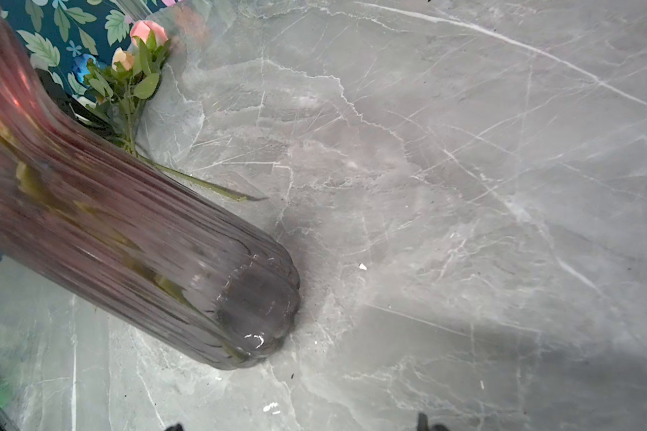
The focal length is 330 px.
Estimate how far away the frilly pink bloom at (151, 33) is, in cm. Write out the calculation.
Physical span ≈ 6.2 cm
Edge pixels: (133, 26), (167, 39)
Apparent span = √((167 − 133)² + (39 − 26)²) = 36 px
Distance from the camera = focal length × physical span / apparent span = 330 × 6.2 / 36 = 56.8 cm
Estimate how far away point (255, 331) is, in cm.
21.7
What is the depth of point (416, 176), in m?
0.250
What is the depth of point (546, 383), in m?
0.167
